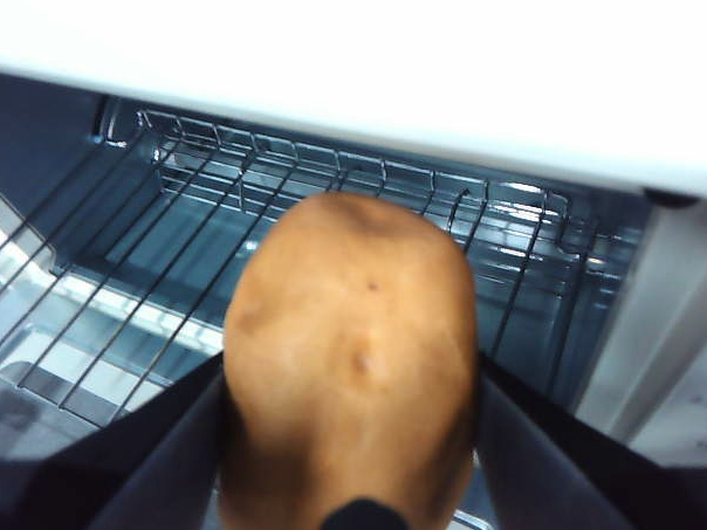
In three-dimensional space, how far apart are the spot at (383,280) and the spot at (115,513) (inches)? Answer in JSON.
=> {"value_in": 2}
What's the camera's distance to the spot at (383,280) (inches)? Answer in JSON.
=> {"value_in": 4}
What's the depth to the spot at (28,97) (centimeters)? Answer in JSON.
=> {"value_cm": 26}
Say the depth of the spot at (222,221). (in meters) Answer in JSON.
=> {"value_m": 0.33}
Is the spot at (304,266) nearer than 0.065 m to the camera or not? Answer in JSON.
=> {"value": false}
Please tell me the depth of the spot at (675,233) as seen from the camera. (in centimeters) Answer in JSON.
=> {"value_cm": 8}
